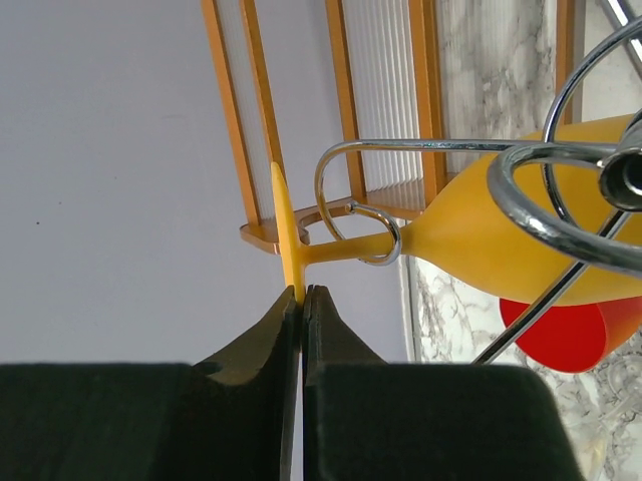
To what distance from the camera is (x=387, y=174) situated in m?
0.49

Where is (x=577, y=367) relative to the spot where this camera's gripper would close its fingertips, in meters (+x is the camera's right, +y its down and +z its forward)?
(0.189, 0.069, 0.130)

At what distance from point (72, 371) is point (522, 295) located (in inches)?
6.15

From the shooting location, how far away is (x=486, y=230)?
0.14m

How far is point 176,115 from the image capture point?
47.6 centimetres

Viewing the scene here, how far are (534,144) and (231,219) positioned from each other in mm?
491

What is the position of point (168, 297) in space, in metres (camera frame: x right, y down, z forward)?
(-0.207, 0.068, 0.517)

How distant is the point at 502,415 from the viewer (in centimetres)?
3.1

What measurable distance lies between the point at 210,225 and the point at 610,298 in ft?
1.51

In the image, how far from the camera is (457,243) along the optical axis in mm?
151

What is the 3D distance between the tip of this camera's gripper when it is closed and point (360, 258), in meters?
0.03

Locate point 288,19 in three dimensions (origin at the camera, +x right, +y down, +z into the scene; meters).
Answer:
(-0.047, -0.292, 0.503)

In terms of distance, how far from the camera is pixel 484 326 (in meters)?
0.57

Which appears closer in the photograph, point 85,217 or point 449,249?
point 449,249

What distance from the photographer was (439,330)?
0.66 metres

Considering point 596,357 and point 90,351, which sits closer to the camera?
point 596,357

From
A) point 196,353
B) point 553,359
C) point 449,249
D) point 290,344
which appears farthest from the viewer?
point 196,353

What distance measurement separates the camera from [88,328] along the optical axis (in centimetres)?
47.5

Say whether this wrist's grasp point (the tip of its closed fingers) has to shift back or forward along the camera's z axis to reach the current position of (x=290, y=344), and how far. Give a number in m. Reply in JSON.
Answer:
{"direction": "back", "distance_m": 0.056}

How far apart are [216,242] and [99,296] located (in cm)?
15.5

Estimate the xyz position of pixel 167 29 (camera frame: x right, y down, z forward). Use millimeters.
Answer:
(-183, -251, 451)

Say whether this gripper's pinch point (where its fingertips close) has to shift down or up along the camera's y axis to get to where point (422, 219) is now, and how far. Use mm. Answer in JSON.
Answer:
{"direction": "up", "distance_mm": 29}

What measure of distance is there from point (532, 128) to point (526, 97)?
0.111ft

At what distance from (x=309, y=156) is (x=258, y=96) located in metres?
0.26

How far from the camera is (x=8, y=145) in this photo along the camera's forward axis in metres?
0.40

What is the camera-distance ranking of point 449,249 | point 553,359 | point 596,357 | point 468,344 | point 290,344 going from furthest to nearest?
point 468,344 → point 553,359 → point 596,357 → point 449,249 → point 290,344

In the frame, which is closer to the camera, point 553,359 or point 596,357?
point 596,357
